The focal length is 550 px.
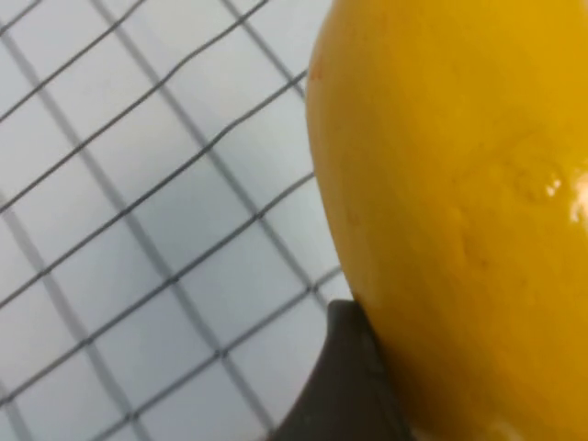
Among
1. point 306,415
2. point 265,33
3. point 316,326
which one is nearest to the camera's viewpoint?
point 306,415

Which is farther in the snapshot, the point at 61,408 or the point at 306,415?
the point at 61,408

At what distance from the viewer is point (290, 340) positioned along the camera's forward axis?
0.226 m

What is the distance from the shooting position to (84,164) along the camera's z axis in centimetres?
26.3

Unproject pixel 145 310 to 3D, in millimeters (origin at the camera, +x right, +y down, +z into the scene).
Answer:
(-64, 36, 245)

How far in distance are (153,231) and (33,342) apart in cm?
7.7

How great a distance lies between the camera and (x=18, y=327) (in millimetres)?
261

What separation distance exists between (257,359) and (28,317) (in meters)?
0.113

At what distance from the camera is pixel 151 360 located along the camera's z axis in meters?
0.241

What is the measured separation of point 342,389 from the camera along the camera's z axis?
0.262 feet

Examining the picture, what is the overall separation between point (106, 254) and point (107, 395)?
0.203 feet

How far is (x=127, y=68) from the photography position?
265mm

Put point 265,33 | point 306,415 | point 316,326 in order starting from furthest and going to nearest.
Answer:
point 265,33, point 316,326, point 306,415

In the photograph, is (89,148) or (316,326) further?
(89,148)

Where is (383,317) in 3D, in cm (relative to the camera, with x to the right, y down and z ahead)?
(1.4, 1.4, 8.5)

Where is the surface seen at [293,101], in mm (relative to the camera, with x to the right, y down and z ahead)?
(1, -55, 240)

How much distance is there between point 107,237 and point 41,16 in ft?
0.403

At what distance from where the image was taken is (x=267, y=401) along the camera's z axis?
0.740 ft

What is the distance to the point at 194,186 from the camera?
0.247 m

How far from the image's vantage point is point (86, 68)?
0.271m

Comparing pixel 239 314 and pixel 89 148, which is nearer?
pixel 239 314

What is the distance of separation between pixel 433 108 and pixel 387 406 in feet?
0.131

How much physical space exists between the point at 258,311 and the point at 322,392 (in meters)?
0.154
